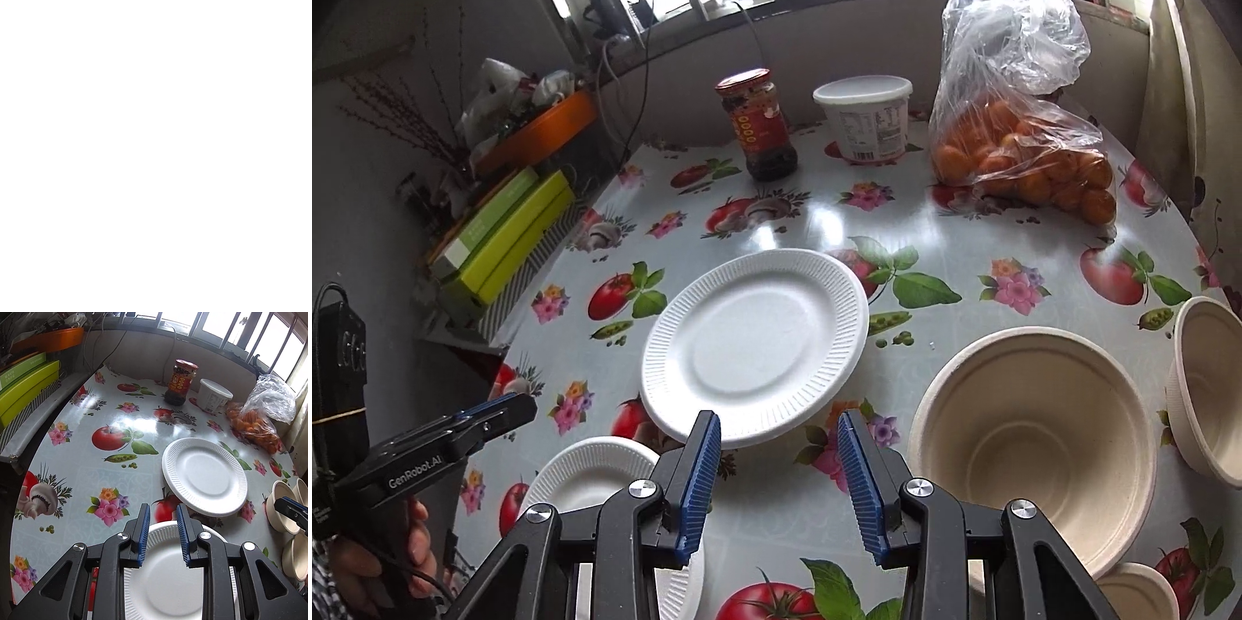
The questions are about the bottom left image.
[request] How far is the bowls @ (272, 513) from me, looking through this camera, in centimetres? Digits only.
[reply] 20.6
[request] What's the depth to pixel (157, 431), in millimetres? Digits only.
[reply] 308
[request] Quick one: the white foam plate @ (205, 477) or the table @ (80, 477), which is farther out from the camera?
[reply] white foam plate
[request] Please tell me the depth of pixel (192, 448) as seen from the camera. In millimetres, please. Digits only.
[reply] 290
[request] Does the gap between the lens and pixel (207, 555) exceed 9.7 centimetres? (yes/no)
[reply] No
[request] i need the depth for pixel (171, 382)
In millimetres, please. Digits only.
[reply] 359
